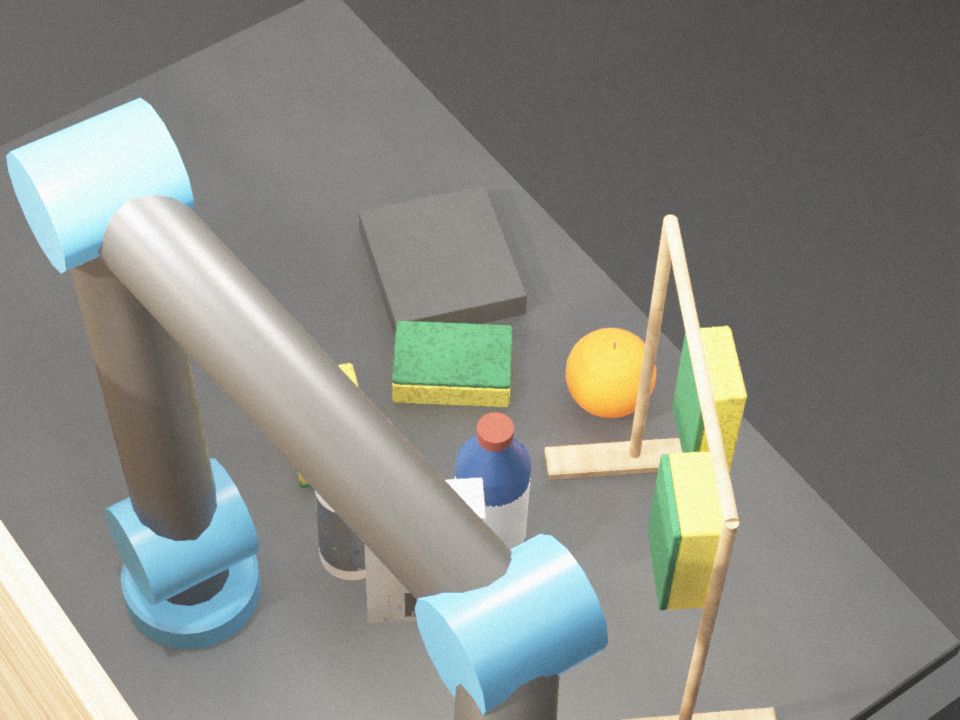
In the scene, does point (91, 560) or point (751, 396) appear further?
point (751, 396)

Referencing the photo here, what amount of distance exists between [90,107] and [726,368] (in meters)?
0.864

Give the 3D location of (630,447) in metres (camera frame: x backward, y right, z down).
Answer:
(-1.843, 0.136, 0.079)

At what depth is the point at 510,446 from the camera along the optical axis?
168.3 centimetres

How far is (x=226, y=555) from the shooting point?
167.3cm

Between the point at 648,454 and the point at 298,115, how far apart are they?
54.1 centimetres

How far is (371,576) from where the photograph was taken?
5.559 ft

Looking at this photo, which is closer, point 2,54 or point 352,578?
point 352,578

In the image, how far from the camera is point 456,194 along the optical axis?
6.590ft

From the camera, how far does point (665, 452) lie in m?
1.857

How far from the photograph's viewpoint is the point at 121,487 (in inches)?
72.24

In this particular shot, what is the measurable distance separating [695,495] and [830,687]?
1.164 feet

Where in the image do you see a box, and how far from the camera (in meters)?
(442, 260), 1.959 meters

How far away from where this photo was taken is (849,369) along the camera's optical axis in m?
2.880

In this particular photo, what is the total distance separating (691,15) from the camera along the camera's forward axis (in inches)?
129.46

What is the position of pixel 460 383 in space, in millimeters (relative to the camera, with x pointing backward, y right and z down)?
(-1868, -18, 21)

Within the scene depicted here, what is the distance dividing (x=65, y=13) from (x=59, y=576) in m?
1.678

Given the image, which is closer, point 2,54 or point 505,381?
point 505,381
